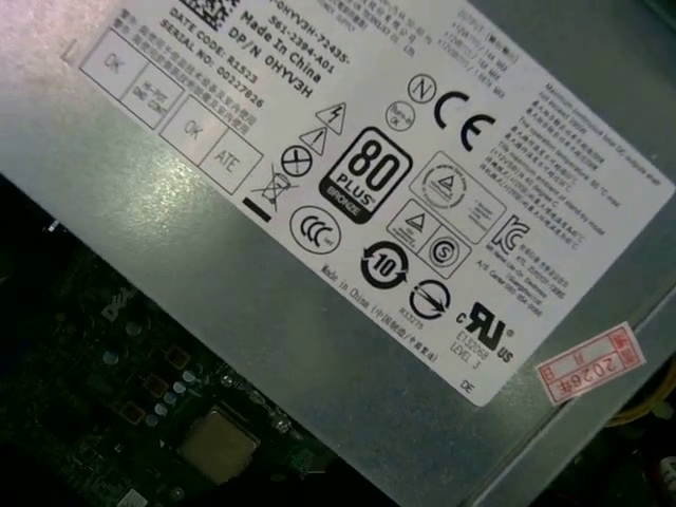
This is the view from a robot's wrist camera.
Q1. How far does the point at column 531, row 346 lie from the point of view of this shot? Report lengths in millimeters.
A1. That's 61mm.

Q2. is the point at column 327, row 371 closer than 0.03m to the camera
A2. No.

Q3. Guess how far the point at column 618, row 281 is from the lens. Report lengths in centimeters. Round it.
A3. Looks like 6cm.

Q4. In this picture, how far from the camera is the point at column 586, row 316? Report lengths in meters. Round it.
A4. The point at column 586, row 316 sits about 0.06m away.

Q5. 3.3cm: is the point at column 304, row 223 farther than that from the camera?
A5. Yes.

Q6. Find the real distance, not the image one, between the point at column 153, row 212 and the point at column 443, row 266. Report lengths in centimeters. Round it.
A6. Looks like 4cm.

